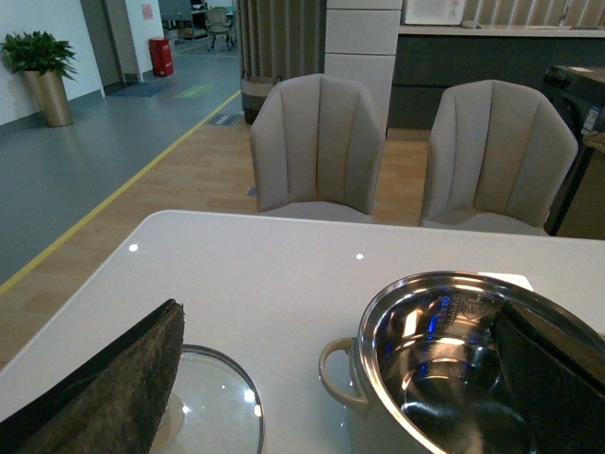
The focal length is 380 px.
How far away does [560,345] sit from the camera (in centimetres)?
7.9

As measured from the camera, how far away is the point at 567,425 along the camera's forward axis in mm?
76

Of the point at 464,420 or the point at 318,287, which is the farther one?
the point at 318,287

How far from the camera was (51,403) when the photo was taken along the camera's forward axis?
6.3 cm

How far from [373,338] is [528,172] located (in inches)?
46.22

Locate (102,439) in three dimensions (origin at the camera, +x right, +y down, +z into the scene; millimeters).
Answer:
(-36, 38, 66)

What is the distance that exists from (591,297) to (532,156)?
764 mm

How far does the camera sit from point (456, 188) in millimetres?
1372

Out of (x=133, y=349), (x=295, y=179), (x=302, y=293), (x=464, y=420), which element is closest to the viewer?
(x=133, y=349)

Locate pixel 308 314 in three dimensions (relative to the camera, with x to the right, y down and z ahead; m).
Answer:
(0.009, 0.136, 0.586)

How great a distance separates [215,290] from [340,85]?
0.906m

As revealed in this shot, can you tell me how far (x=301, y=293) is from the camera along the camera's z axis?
0.629 m

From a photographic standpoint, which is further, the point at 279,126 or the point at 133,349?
the point at 279,126

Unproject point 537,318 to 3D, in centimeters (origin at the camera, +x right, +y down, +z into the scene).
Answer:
(5.6, 2.2, 8.9)

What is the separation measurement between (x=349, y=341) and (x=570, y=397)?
1.037 ft

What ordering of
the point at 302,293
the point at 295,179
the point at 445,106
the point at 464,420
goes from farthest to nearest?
the point at 295,179 → the point at 445,106 → the point at 302,293 → the point at 464,420

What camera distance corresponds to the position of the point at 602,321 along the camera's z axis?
56.9 centimetres

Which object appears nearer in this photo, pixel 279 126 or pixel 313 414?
pixel 313 414

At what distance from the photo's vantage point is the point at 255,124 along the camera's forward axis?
133.1 centimetres

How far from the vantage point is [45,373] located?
1.613 ft

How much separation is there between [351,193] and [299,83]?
1.448ft

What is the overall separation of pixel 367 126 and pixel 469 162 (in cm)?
38.0

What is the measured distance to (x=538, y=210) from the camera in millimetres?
1293
